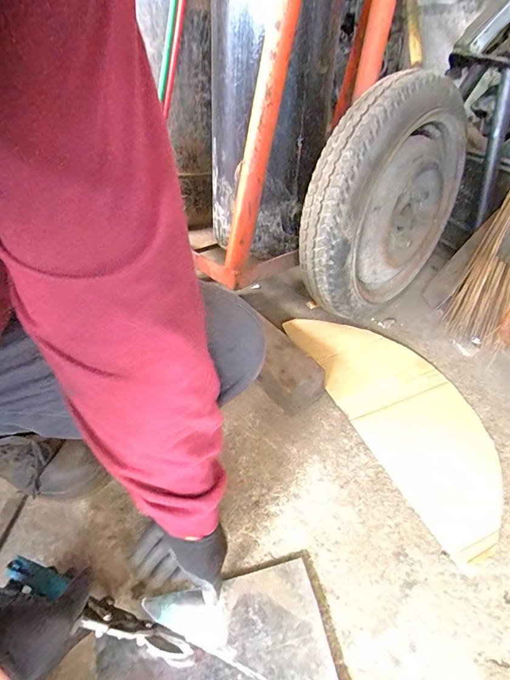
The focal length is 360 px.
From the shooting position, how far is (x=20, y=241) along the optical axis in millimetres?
211

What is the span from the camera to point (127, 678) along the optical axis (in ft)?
1.390

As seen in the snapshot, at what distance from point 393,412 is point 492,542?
0.262m

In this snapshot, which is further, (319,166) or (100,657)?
(319,166)

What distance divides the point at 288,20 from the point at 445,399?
0.688 metres

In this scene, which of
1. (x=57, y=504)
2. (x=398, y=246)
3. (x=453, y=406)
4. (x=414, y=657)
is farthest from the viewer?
(x=398, y=246)

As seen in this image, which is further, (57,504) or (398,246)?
(398,246)

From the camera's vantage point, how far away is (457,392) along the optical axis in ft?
2.318

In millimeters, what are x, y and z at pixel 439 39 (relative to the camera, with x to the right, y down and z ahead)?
(724, -1179, 1430)

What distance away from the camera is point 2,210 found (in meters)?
0.203

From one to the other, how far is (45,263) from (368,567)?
537 mm

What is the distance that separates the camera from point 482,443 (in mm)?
631

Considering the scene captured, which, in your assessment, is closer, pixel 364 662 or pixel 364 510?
pixel 364 662

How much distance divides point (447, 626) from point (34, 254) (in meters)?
0.594

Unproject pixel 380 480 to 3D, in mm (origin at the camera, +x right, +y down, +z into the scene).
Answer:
(205, 228, 592)

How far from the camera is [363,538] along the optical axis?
53.2 cm

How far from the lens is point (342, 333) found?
0.830 metres

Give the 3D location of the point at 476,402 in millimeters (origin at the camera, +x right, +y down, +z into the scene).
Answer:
(431, 121, 709)

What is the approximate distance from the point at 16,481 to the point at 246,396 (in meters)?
0.404

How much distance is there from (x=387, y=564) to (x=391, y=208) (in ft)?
1.911

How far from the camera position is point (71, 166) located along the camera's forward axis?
0.199 meters

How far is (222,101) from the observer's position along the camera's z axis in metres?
0.679

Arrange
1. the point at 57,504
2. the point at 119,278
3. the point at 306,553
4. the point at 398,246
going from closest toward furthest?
1. the point at 119,278
2. the point at 306,553
3. the point at 57,504
4. the point at 398,246
